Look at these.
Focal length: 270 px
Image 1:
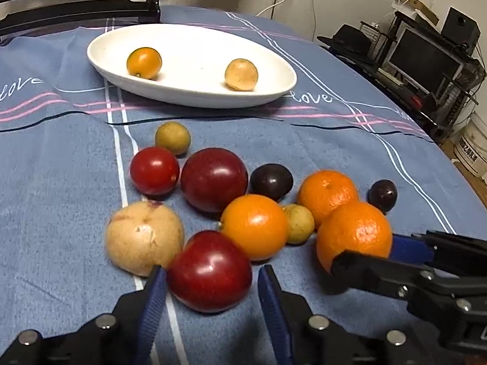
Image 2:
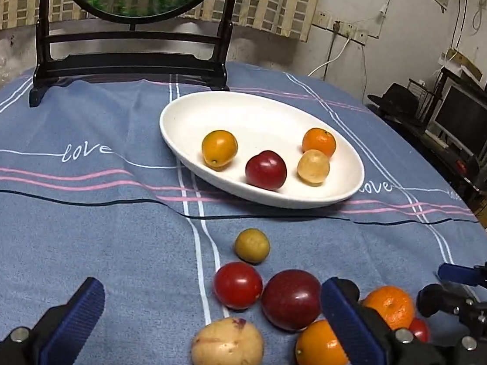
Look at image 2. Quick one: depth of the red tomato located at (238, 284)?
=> 164 mm
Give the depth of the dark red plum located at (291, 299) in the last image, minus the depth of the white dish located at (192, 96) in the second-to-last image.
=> -62 mm
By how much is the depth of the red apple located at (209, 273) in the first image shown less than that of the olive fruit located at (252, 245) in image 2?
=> 84 mm
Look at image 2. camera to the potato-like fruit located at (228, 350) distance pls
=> 126 mm
